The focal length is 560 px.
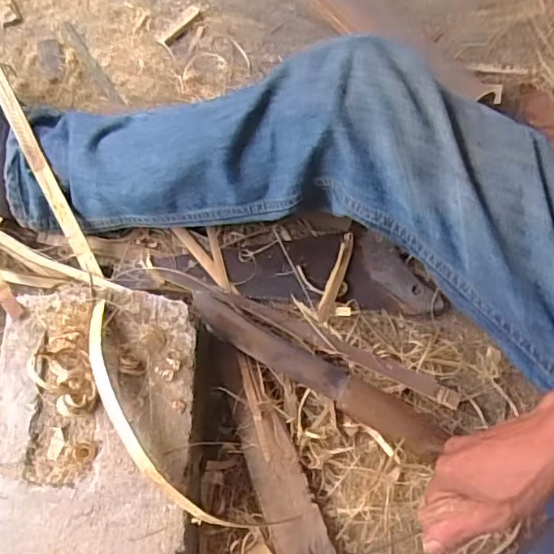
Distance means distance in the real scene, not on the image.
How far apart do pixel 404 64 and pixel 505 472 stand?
327 millimetres

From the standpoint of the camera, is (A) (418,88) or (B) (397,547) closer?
(A) (418,88)

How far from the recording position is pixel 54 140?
64.3cm

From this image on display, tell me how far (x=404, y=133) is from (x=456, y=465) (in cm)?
26.7

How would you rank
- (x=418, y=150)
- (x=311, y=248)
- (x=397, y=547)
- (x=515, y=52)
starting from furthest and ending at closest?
(x=515, y=52) > (x=311, y=248) > (x=397, y=547) > (x=418, y=150)

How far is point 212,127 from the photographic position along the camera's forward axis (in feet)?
1.803

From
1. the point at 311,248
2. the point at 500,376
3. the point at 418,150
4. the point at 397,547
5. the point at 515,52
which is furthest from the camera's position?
the point at 515,52

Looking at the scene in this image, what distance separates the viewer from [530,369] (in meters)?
0.448

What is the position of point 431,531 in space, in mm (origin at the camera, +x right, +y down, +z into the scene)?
(123, 203, 443)

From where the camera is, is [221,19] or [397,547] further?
[221,19]

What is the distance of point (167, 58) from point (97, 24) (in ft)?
0.418

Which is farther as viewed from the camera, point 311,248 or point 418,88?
point 311,248

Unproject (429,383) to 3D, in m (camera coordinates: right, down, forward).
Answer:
(0.163, 0.115, 0.602)

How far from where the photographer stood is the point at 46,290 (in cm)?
65.4

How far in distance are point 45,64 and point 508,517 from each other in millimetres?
790

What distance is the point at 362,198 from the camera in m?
0.493

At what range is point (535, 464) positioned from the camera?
395 mm

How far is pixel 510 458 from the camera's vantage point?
16.10 inches

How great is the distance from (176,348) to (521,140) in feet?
1.153

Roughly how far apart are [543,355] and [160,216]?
400mm

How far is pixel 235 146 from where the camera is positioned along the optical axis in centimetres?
53.7

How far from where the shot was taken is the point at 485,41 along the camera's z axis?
78.6cm

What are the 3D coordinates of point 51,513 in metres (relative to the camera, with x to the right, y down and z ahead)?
(-0.203, 0.213, 0.493)
